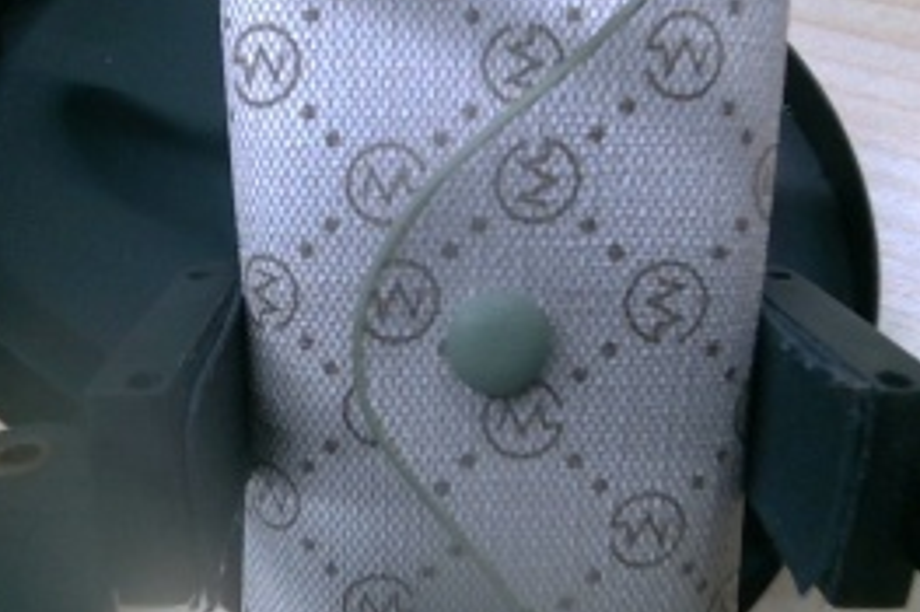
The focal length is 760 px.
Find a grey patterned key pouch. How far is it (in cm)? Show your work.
Position in the image: (494, 326)
Endpoints: (243, 272), (760, 272)
Span in the image = 760 − 243 = 517 px
True span ≈ 4.9 cm
Depth = focal length × true span ÷ span in the image = 760 × 4.9 ÷ 517 = 7.2 cm
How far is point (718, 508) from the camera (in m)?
0.074
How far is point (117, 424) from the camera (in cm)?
6.4
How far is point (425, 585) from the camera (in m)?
0.075
